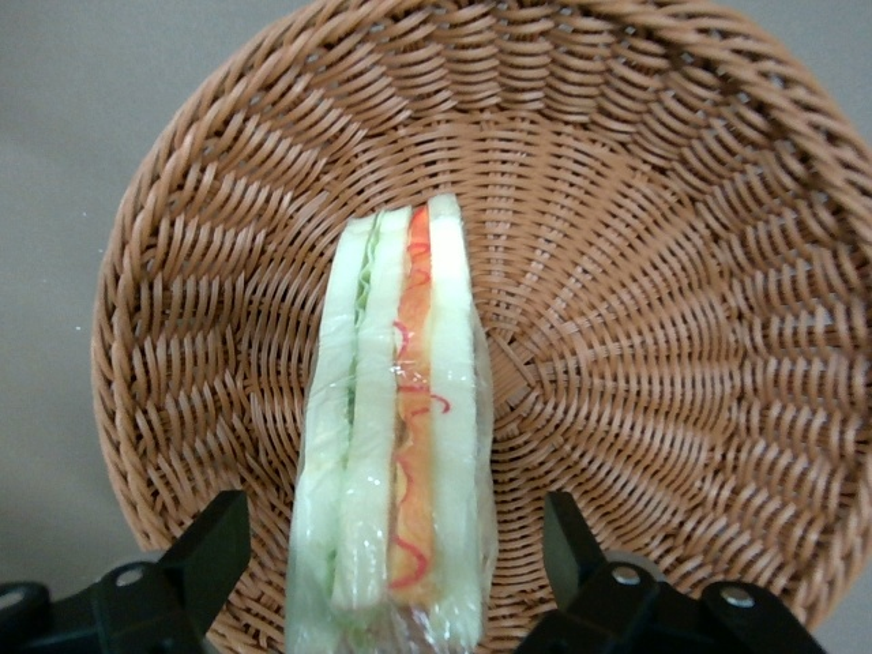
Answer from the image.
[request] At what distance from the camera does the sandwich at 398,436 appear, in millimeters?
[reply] 145 millimetres.
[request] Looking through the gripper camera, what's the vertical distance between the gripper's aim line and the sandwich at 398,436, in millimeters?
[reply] 27 millimetres up.
